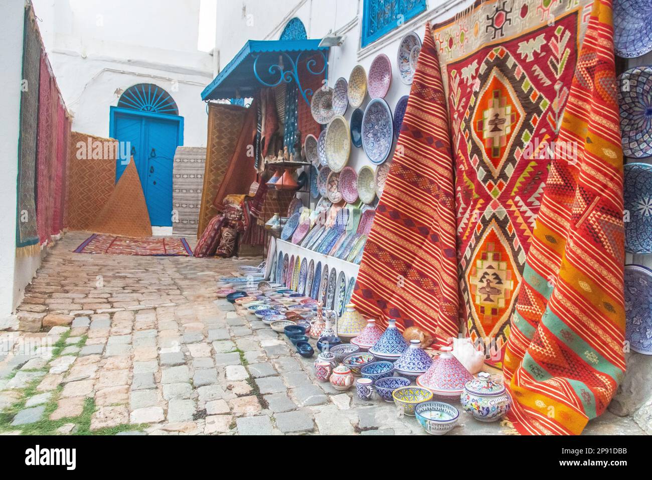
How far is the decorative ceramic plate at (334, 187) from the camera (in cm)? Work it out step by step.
Endpoints: (331, 171), (335, 203)
Real size ~ 32.2 cm
Apparent size = sqrt((335 - 331)**2 + (203 - 171)**2) = 32 px
Focal length ~ 460 px
Distance from the camera = focal length * real size / apparent size = 460 * 32.2 / 32 = 462.9 cm
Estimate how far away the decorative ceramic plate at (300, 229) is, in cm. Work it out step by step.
Endpoints: (309, 217), (293, 243)
Real size ~ 32.2 cm
Apparent size = sqrt((309 - 293)**2 + (243 - 217)**2) = 31 px
Distance from the camera = focal length * real size / apparent size = 460 * 32.2 / 31 = 477.8 cm
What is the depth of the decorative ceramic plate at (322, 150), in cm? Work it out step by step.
Endpoints: (322, 129), (324, 166)
Real size ~ 37.4 cm
Apparent size = sqrt((324 - 322)**2 + (166 - 129)**2) = 37 px
Distance from the camera = focal length * real size / apparent size = 460 * 37.4 / 37 = 465.0 cm
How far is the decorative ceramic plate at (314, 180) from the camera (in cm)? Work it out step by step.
Endpoints: (312, 165), (314, 198)
Real size ~ 36.1 cm
Apparent size = sqrt((314 - 312)**2 + (198 - 165)**2) = 33 px
Distance from the camera = focal length * real size / apparent size = 460 * 36.1 / 33 = 503.2 cm
